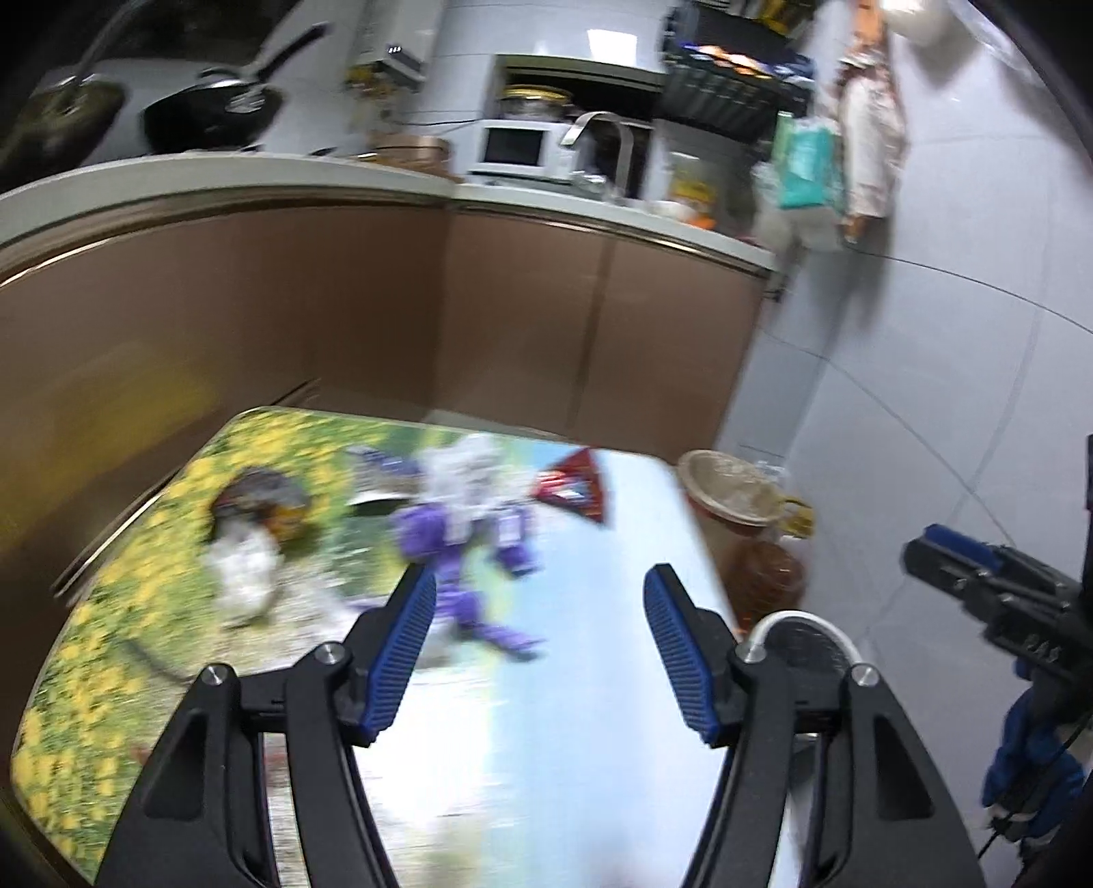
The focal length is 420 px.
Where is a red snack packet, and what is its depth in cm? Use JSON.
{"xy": [574, 485], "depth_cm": 41.8}
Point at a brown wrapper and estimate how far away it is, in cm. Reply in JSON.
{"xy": [263, 498], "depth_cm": 26.7}
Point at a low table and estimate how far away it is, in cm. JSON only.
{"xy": [580, 717], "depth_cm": 23.9}
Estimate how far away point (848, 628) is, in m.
0.569
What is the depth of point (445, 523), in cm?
31.9
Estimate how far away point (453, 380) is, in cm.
127.4
